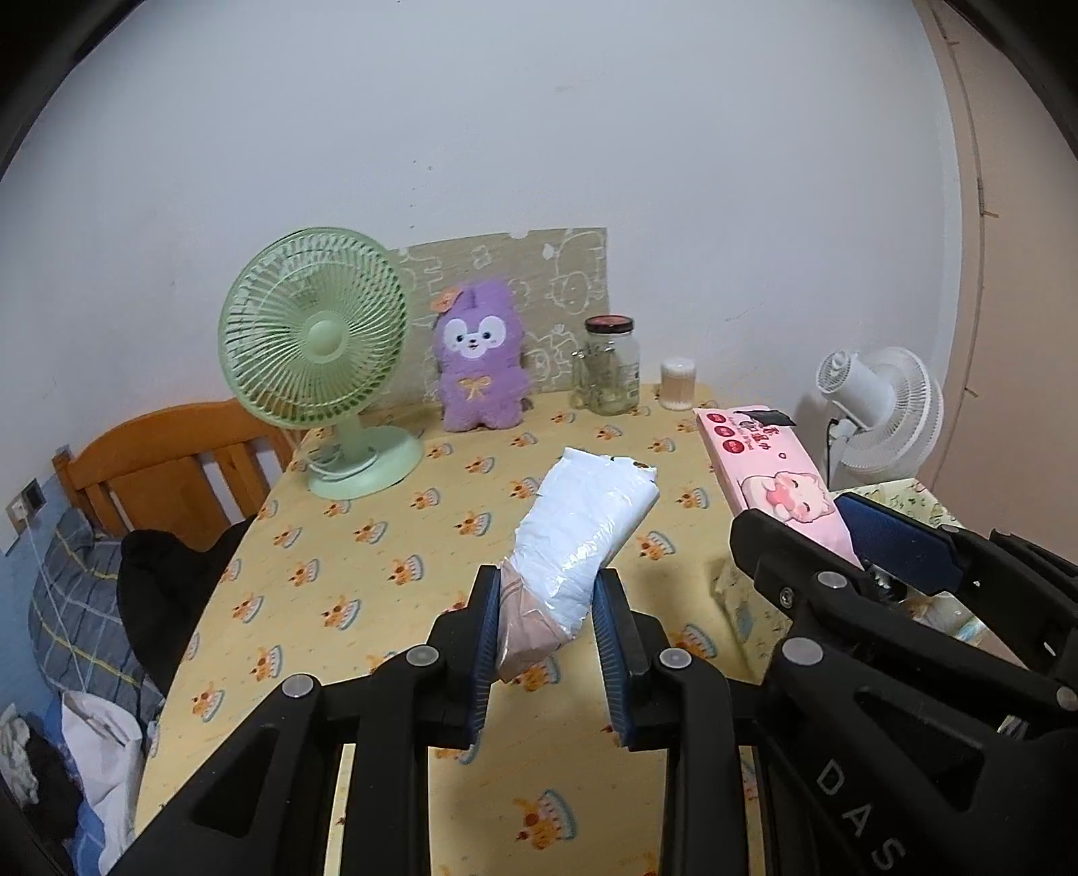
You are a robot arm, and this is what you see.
- If an ultrasonic sensor beside the lens pinged both, which echo would return last: the green desk fan or the white plastic-wrapped soft pack at (x=593, y=503)?
- The green desk fan.
- Project the centers of the green desk fan and the purple plush bunny onto the image's horizontal axis. Which end of the resulting interval, left or right, comes from the green desk fan?
- Left.
- For the green desk fan to come early in a sideways sweep across the picture, which side should the sweep start on, right or left?
- Left.
- If the white plastic-wrapped soft pack at (x=593, y=503) had been mistakenly moved to exactly where the pink pack at (x=765, y=470) is, which way would it need to go back in the image, right or left?
- Left.
- If I drag the pink pack at (x=765, y=470) straight away from the white plastic-wrapped soft pack at (x=593, y=503), which way does it move in the image, right or left?
- Right.
- Sorting by position in the frame with the lowest in the image listed first, which of the white plastic-wrapped soft pack at (x=593, y=503) or the green desk fan comes first?
- The white plastic-wrapped soft pack.
